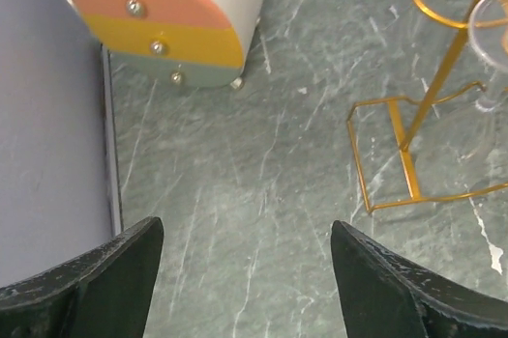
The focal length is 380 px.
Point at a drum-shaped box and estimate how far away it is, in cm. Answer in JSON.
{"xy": [172, 0], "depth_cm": 42.9}
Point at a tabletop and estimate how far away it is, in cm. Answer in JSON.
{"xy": [259, 193], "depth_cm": 57.0}
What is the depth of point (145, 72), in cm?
61.9
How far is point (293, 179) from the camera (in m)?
0.567
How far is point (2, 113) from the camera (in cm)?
43.9
